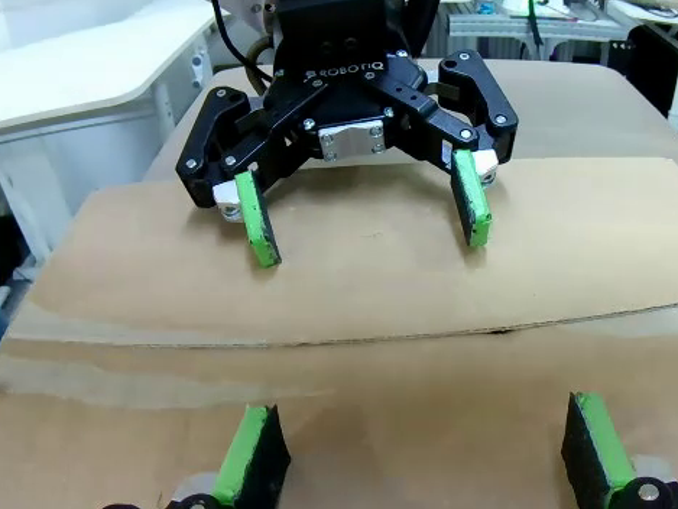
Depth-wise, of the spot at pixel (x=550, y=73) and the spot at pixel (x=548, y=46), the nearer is the spot at pixel (x=550, y=73).
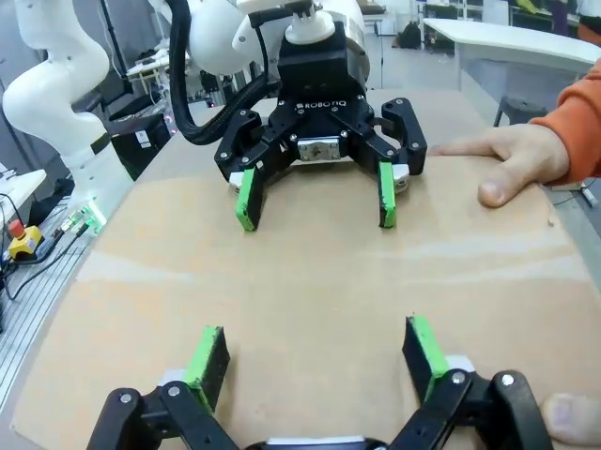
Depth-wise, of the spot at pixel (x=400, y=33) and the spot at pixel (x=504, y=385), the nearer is the spot at pixel (x=504, y=385).
